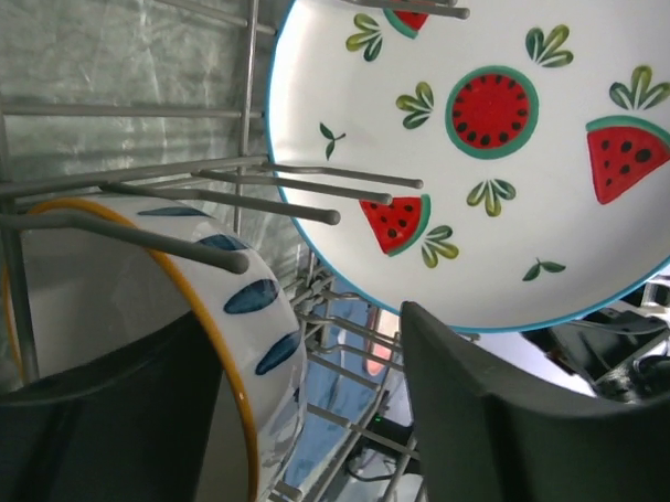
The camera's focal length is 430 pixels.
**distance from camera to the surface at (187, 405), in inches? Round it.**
4 inches

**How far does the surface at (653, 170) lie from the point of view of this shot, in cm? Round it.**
19 centimeters

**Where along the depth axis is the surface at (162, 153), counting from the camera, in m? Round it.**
0.21 meters

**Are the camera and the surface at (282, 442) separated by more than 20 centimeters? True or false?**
False

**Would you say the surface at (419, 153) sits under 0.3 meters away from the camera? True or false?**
True

